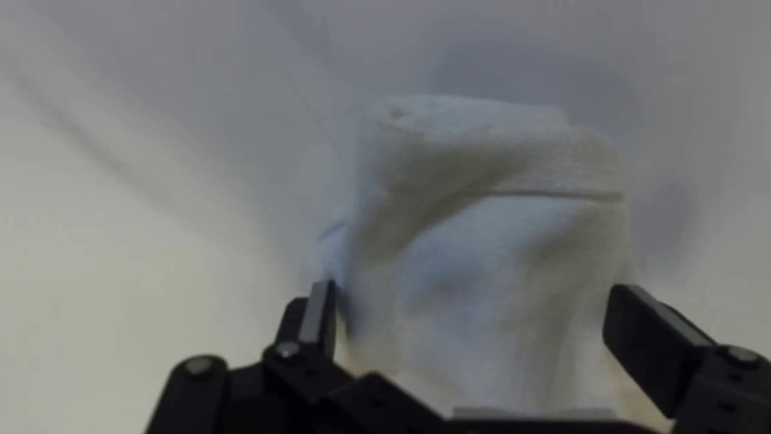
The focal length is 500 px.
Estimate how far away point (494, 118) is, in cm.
15.1
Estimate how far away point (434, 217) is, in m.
0.16
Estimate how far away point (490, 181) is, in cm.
15.5
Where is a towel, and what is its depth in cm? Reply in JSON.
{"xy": [475, 254], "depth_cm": 15.8}
